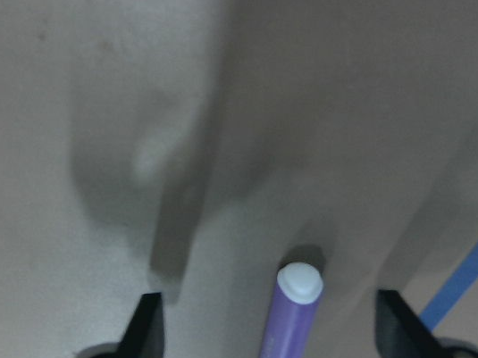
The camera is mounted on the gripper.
Could you estimate how far the purple pen at (297, 292) is from the fingertips of the gripper?
A. 0.05 m B. 0.07 m C. 0.03 m D. 0.02 m
=> C
